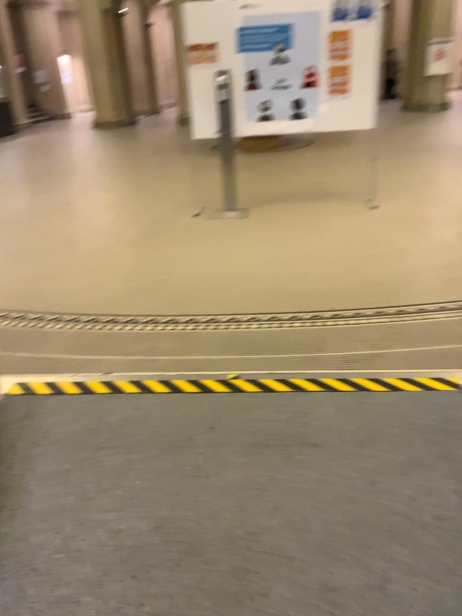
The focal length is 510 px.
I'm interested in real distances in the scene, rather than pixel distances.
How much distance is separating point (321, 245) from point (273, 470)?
2655mm

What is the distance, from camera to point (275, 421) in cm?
214

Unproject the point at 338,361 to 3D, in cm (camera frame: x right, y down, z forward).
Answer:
(53, 27, 254)

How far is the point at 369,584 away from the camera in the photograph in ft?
4.72

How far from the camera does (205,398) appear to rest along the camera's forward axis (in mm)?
2329

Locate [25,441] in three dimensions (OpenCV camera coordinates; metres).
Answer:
(-0.84, 0.55, 2.11)

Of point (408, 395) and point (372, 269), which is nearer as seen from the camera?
point (408, 395)

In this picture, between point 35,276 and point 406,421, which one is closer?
point 406,421

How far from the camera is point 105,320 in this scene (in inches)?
123

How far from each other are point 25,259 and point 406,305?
9.93ft

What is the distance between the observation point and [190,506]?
5.72 ft

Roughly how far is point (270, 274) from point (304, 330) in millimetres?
885

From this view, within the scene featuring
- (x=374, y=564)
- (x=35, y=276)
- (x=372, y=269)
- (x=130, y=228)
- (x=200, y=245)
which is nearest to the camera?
(x=374, y=564)

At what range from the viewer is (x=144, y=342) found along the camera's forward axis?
2.85 m

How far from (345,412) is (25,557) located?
1.30 m

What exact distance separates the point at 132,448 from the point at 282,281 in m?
1.82

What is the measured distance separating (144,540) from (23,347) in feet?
5.27

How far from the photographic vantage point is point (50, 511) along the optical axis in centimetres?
176

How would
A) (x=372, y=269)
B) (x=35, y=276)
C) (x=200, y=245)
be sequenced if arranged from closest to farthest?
(x=372, y=269), (x=35, y=276), (x=200, y=245)

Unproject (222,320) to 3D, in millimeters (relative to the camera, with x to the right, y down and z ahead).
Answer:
(-53, 73, 3042)

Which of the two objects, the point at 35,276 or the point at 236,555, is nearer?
the point at 236,555

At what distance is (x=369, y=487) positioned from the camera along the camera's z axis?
177 centimetres

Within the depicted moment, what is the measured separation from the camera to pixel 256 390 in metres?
2.36
